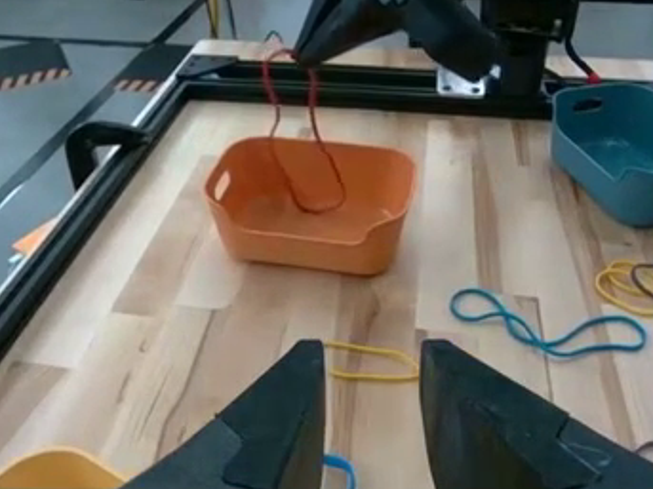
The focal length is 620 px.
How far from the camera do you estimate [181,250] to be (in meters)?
0.50

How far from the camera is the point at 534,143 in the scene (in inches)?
24.57

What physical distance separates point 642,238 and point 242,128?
395mm

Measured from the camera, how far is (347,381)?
15.45 inches

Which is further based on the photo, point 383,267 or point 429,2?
point 383,267

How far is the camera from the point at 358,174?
519mm

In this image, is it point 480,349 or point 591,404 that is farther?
point 480,349

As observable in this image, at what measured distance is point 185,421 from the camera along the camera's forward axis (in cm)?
37.0

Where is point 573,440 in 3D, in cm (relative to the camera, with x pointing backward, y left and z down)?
(-6.8, -2.8, 2.2)

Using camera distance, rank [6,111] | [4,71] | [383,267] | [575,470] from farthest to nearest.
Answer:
[4,71], [6,111], [383,267], [575,470]

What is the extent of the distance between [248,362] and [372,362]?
0.268 feet

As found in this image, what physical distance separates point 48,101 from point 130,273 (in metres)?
2.49

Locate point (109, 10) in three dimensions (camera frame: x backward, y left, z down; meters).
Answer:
(-3.540, 1.251, -1.346)

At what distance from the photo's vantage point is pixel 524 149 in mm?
614

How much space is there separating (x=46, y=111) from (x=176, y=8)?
1.28 meters

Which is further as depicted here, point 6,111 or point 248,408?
point 6,111

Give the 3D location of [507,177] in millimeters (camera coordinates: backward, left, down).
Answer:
(-575, -167, -61)

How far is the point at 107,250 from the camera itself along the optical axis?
49.8 cm

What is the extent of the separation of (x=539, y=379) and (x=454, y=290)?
94mm

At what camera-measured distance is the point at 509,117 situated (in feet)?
2.19

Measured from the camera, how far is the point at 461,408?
0.268 ft

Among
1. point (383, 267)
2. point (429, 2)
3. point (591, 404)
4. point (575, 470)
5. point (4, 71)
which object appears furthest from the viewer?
point (4, 71)

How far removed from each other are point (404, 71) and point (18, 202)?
1754 millimetres
